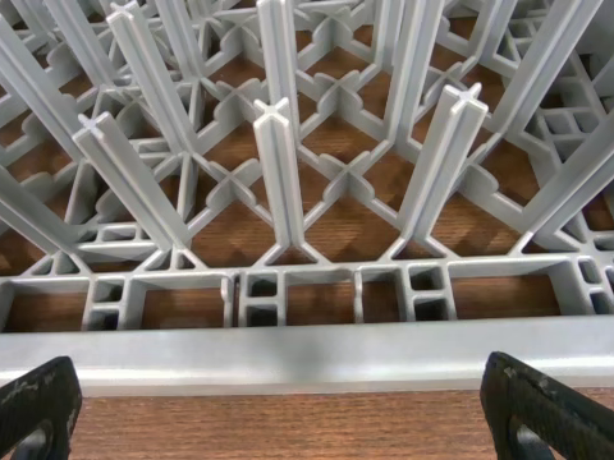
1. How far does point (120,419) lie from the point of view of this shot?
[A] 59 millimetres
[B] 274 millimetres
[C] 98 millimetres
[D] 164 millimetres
[D]
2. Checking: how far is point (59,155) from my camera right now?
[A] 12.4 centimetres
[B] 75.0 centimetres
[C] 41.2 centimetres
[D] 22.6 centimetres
[D]
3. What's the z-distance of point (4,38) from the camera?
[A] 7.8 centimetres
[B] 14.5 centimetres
[B]
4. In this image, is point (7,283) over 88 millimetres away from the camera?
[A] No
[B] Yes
[B]
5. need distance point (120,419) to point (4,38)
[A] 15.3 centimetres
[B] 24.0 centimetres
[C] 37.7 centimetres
[A]
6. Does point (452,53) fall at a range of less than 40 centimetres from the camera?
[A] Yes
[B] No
[A]
